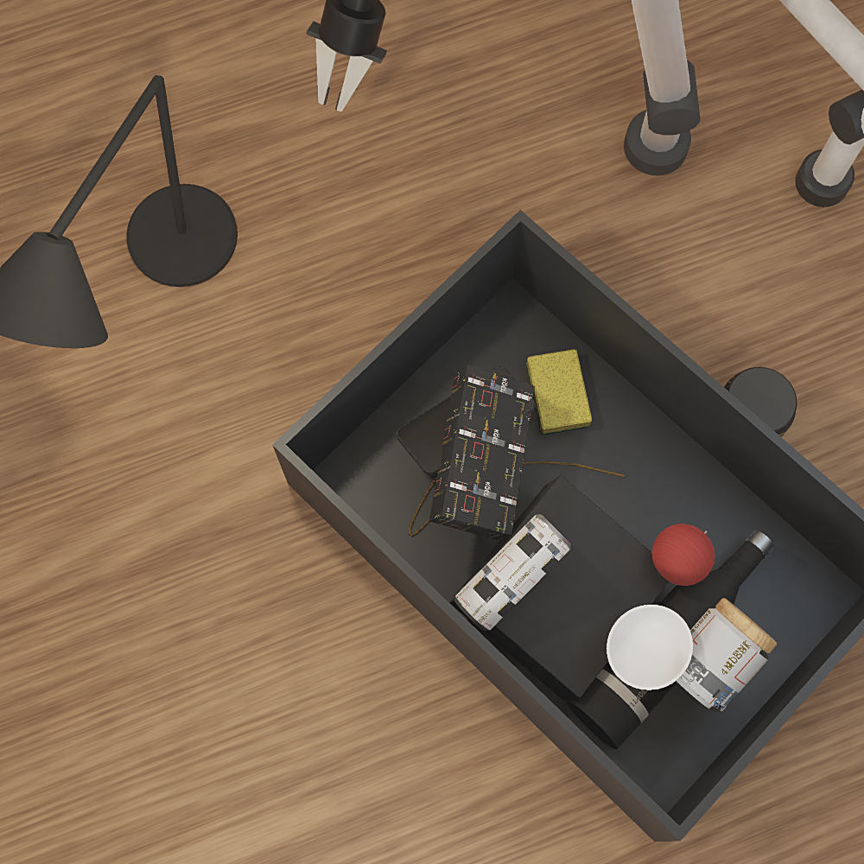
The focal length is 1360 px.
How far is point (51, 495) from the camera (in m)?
1.658
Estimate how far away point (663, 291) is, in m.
1.737
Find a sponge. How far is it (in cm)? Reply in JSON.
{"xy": [559, 391], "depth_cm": 166.6}
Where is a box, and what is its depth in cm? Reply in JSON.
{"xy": [482, 454], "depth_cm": 153.6}
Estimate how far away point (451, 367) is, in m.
1.704
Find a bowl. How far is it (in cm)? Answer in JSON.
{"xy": [650, 647], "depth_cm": 148.4}
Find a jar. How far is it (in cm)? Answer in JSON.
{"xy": [724, 655], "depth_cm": 144.6}
